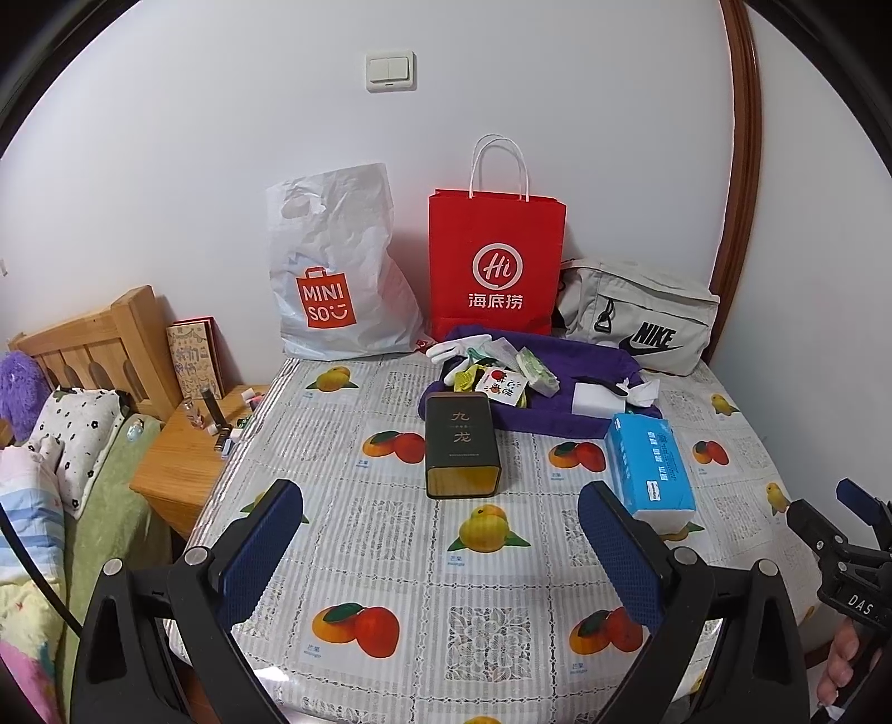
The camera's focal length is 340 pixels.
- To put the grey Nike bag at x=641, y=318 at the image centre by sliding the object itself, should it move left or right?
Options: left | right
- left
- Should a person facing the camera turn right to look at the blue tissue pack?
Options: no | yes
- no
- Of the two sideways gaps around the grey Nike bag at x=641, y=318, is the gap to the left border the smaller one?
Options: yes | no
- no
